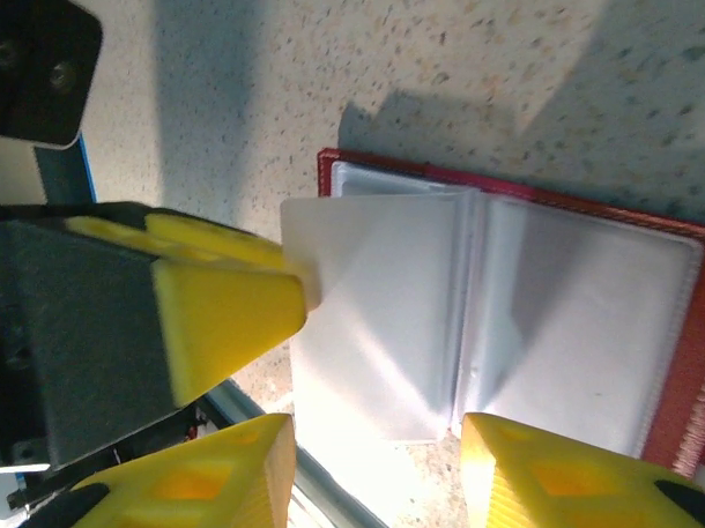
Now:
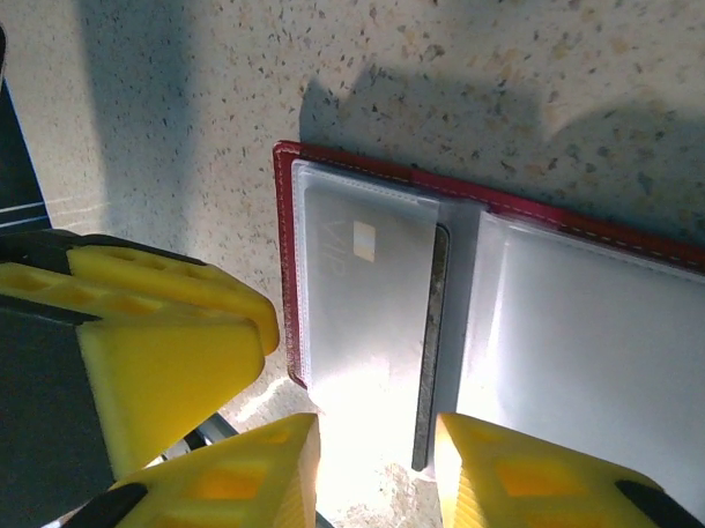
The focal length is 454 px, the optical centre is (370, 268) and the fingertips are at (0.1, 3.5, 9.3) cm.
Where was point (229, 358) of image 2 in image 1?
[277, 306]
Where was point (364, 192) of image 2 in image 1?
[389, 183]
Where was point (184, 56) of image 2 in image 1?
[245, 84]
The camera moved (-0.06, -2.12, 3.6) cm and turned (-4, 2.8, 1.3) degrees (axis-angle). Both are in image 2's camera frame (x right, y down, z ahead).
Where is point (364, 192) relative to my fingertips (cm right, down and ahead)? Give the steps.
Same point in image 1: (389, 183)
Lens distortion: small
With the camera's turn undone = (389, 183) rotated by (4, -2.8, -1.3) degrees = (365, 150)
Shift in y = 150 − 192 = -42 px
Pixels from centre = 150 − 268 = -118 px
Depth = (focal length × move down − pixels from centre × move ahead) ÷ shift = (454 × (-2.12) − (-118) × 3.6) ÷ (-42) = (-962.48 − (-424.8)) ÷ (-42) = -537.68 ÷ (-42) = 12.8 cm
Right of the camera = (x − centre x) × depth ÷ focal length = (364 − 370) × 12.8 ÷ 454 = -0.2 cm
Down from the camera = (y − centre y) × depth ÷ focal length = (192 − 268) × 12.8 ÷ 454 = -2.1 cm
From the fingertips = (right, down, depth) − fingertips = (-0.2, -2.1, 12.8) − (0.1, 3.5, 9.3) = (-0.3, -5.6, 3.5) cm
Between the fingers? no
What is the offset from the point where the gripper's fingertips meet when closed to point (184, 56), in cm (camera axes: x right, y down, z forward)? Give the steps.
Same point in image 1: (245, 84)
Lens distortion: small
With the camera's turn undone = (245, 84) rotated by (4, -2.8, -1.3) degrees = (212, 46)
Shift in x = 212 − 184 = 28 px
Pixels from centre = 212 − 370 = -158 px
Depth = (focal length × move right − pixels from centre × move ahead) ÷ shift = (454 × (-0.06) − (-158) × 3.6) ÷ 28 = (-27.24 − (-568.8)) ÷ 28 = 541.56 ÷ 28 = 19.3 cm
Right of the camera = (x − centre x) × depth ÷ focal length = (184 − 370) × 19.3 ÷ 454 = -7.9 cm
Down from the camera = (y − centre y) × depth ÷ focal length = (56 − 268) × 19.3 ÷ 454 = -9.0 cm
From the fingertips = (right, down, depth) − fingertips = (-7.9, -9.0, 19.3) − (0.1, 3.5, 9.3) = (-8.0, -12.5, 10.0) cm
Between the fingers? no
